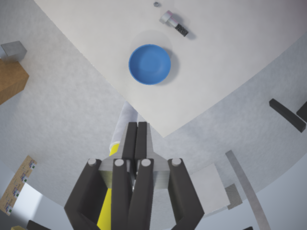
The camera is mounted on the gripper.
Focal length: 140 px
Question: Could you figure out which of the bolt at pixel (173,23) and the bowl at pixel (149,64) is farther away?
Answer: The bowl.

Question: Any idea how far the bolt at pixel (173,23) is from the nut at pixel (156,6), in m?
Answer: Around 0.07 m.

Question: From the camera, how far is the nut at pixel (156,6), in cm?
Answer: Around 27 cm.

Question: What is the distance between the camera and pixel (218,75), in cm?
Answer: Around 37 cm.

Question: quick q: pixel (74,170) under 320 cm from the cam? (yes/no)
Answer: Yes.

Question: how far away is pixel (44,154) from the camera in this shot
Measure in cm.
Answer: Around 160 cm.

